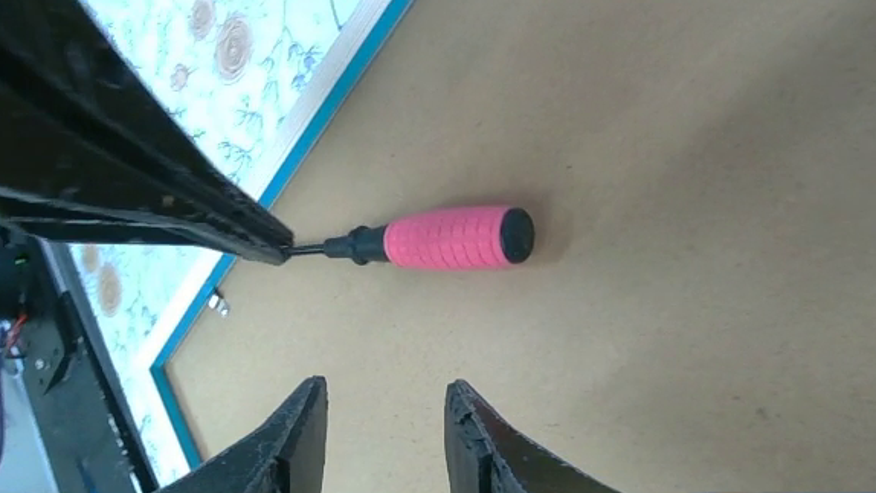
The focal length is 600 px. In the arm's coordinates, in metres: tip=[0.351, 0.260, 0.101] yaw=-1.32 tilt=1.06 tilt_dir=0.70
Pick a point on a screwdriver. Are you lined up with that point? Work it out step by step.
Screwdriver: pixel (467, 237)
Where the gripper would land if lowered vertically: (524, 373)
Offset right in the picture ≈ -0.010 m
Offset up in the picture ≈ 0.047 m
Picture right, in the arm's axes = (cos(yaw), sin(yaw)) = (cos(-1.32), sin(-1.32)) = (0.248, -0.969)
Picture up, in the arm's axes = (-sin(yaw), cos(yaw)) = (0.969, 0.248)
Move = offset right × picture right + offset up × picture up = -0.010 × (0.248, -0.969) + 0.047 × (0.969, 0.248) = (0.043, 0.021) m
New position = tip + move = (0.351, 0.260) + (0.043, 0.021) = (0.394, 0.281) m
Distance to move = √(0.043² + 0.021²) = 0.048 m
Lined up (within 0.02 m)? 0.048 ≥ 0.02, so no
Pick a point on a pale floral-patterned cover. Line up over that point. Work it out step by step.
Pale floral-patterned cover: pixel (228, 34)
Where the gripper would land if lowered vertically: (524, 373)
Offset right in the picture ≈ -0.182 m
Offset up in the picture ≈ 0.184 m
Picture right, in the arm's axes = (cos(yaw), sin(yaw)) = (cos(-1.32), sin(-1.32)) = (0.248, -0.969)
Picture up, in the arm's axes = (-sin(yaw), cos(yaw)) = (0.969, 0.248)
Move = offset right × picture right + offset up × picture up = -0.182 × (0.248, -0.969) + 0.184 × (0.969, 0.248) = (0.133, 0.222) m
New position = tip + move = (0.351, 0.260) + (0.133, 0.222) = (0.484, 0.482) m
Distance to move = √(0.133² + 0.222²) = 0.259 m
Lined up to begin with (within 0.02 m)? 0.259 ≥ 0.02, so no
